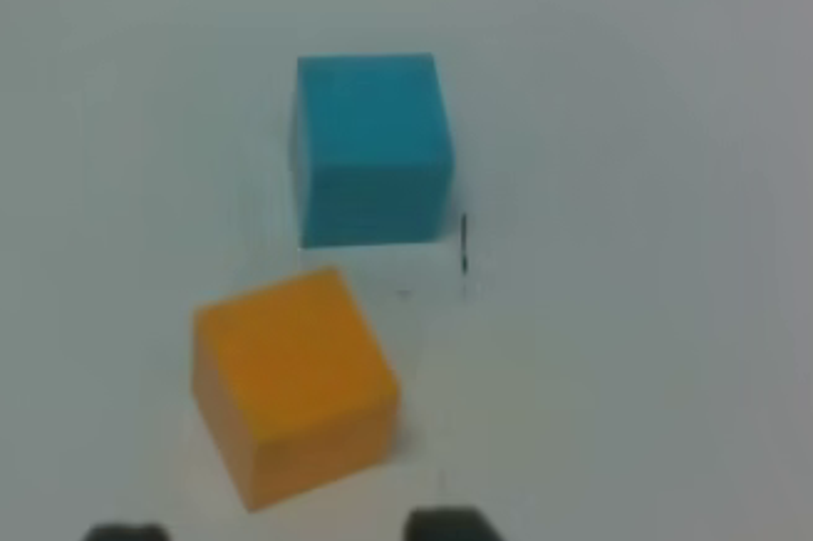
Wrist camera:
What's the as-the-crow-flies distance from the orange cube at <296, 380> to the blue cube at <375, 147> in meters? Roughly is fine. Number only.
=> 0.08
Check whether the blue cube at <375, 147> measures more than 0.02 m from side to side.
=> yes
